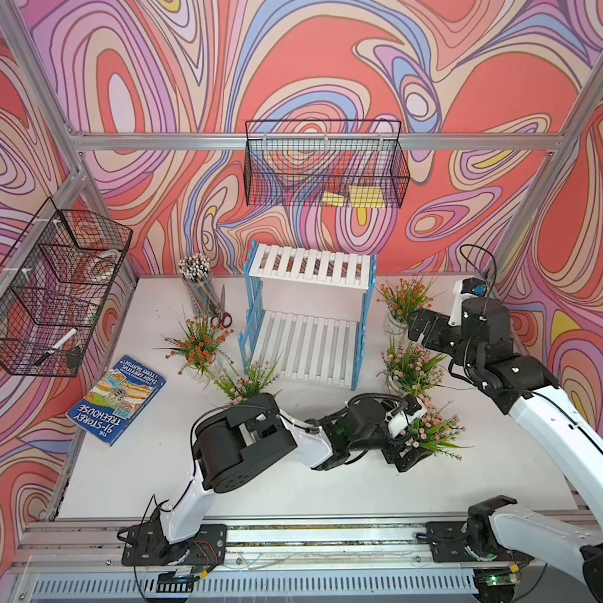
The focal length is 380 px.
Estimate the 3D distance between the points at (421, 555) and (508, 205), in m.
0.93
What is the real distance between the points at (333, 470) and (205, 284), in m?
0.59
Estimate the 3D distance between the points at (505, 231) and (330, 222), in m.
0.54
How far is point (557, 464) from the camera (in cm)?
48.1
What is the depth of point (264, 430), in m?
0.56
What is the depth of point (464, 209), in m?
1.10
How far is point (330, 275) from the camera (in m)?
0.85
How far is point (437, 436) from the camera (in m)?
0.73
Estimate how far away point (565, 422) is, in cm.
47.9
